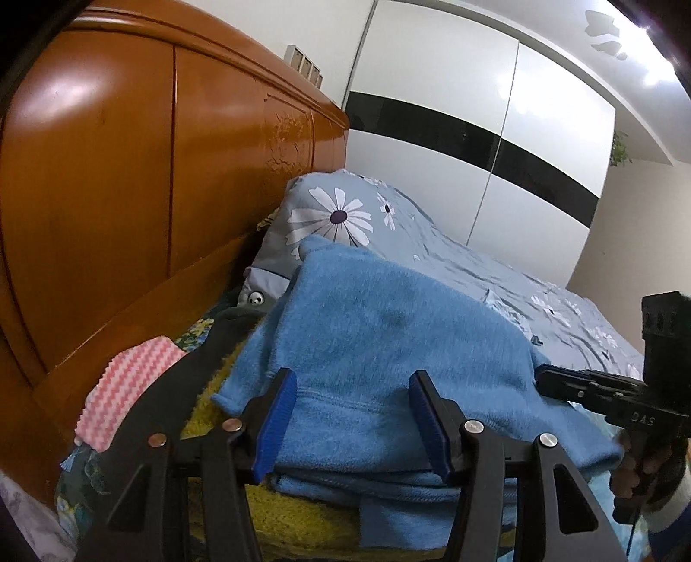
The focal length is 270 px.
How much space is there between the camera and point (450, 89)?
1.25 meters

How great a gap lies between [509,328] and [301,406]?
0.14 m

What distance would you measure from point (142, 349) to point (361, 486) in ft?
1.29

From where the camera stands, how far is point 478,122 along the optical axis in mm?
1326

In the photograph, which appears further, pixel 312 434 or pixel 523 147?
pixel 523 147

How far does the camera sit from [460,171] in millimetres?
1522

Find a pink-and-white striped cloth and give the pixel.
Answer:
(126, 389)

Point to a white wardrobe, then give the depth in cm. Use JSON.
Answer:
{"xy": [475, 142], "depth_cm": 140.3}

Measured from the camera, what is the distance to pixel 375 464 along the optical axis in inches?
3.52

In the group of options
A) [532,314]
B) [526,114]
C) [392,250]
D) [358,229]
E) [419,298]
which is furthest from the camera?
[526,114]

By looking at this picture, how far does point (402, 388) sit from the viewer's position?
12.4 cm

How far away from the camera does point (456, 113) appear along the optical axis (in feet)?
4.37

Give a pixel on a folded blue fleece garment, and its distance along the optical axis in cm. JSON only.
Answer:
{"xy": [380, 346], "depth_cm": 13.7}

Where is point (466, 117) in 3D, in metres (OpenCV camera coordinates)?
(0.789, -1.262, 1.329)

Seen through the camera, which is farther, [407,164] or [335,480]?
[407,164]

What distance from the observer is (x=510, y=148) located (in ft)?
4.46

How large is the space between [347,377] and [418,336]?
0.05 m

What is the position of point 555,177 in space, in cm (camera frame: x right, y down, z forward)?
(152.8, -94.5, 135.5)

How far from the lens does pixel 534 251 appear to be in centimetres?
164.5

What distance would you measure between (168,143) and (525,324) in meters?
0.93
